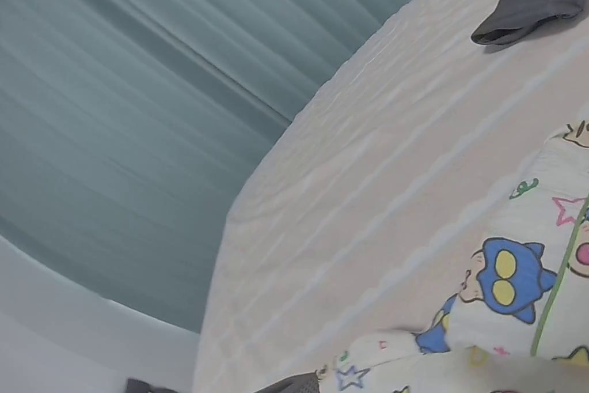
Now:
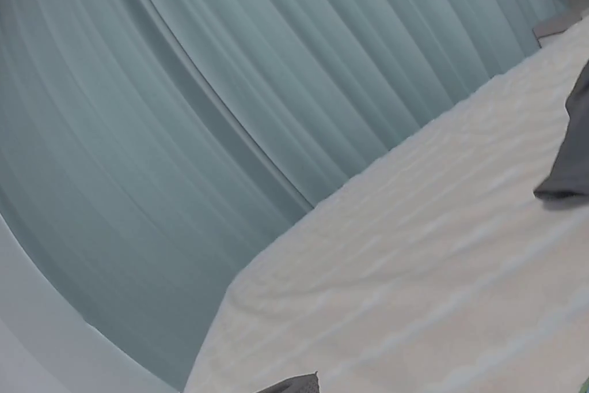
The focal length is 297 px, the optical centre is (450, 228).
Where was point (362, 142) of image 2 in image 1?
[328, 50]
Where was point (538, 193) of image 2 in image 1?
[476, 38]
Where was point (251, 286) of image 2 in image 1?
[248, 202]
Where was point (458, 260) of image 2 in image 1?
[416, 108]
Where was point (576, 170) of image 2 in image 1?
[503, 12]
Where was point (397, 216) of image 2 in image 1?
[366, 96]
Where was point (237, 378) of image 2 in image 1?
[249, 271]
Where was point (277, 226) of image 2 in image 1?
[262, 151]
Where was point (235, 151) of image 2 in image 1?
[206, 87]
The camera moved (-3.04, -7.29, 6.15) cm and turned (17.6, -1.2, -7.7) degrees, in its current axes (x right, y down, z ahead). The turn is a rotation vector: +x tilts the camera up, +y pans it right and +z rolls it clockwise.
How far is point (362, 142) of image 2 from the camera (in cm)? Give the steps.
In image 1: (328, 50)
Lens distortion: too large to triangulate
Estimated depth ≈ 118.6 cm
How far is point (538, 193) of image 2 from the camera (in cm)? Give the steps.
In image 1: (476, 38)
Lens distortion: too large to triangulate
Estimated depth ≈ 28.4 cm
